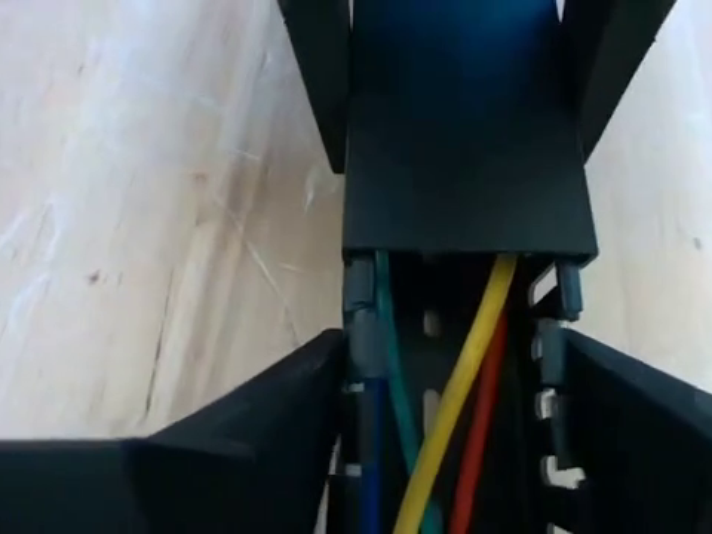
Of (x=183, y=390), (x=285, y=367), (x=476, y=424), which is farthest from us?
(x=183, y=390)

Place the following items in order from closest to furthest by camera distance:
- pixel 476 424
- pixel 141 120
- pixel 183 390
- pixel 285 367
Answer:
pixel 285 367 → pixel 476 424 → pixel 183 390 → pixel 141 120

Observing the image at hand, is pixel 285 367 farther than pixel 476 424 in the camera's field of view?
No

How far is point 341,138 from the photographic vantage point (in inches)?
4.53

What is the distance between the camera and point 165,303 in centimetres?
13.9

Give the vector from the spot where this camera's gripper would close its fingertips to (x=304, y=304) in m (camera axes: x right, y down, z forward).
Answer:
(-0.033, -0.009, 0.032)

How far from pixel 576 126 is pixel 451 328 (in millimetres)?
56

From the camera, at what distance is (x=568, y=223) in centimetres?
9.7

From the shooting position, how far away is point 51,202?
0.148 metres

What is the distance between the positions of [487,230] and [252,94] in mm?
105

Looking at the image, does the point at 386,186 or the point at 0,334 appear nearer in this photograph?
the point at 386,186

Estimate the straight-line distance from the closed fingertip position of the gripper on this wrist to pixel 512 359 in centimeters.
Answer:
2.1

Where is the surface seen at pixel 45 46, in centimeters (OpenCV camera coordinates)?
(-10.3, -7.4, 16.8)

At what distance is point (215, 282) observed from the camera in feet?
0.464

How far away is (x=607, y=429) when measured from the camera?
70 millimetres

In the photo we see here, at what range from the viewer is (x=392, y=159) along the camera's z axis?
10.3cm

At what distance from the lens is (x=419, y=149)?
0.104m

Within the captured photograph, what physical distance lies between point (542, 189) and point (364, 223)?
3.9 centimetres

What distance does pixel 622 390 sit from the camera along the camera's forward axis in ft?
0.244

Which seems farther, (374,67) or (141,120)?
(141,120)

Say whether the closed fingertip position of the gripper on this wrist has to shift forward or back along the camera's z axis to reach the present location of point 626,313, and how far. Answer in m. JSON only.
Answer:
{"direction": "forward", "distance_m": 0.035}

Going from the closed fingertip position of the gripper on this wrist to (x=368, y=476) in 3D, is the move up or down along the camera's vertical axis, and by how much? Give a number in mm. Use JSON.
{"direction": "down", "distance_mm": 19}

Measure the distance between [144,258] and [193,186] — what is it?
2.7 centimetres

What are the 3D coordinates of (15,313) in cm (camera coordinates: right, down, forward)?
(-9.2, 1.3, 13.6)

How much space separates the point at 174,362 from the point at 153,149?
6.9cm

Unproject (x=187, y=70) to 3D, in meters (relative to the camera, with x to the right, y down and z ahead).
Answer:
(-0.057, -0.067, 0.168)
